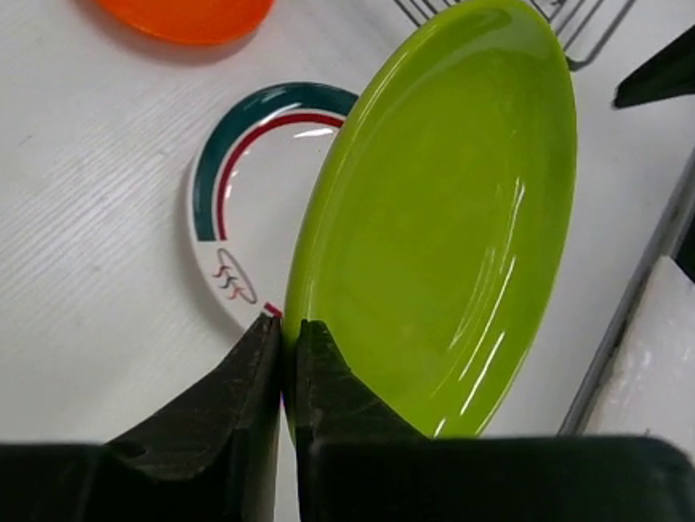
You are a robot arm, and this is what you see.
> Is point column 265, row 345 nearer to the camera than point column 120, row 82, or the other way round?
Point column 265, row 345
> How far would I have to move to get from point column 120, row 82 to point column 534, row 95 in a straight line?
29 cm
> What distance separates point column 559, row 116 from point column 658, row 300?
44 cm
> What depth would a depth sensor at the camera report for point column 591, row 92?
63 cm
> Depth to point column 534, row 95, please.
21 cm
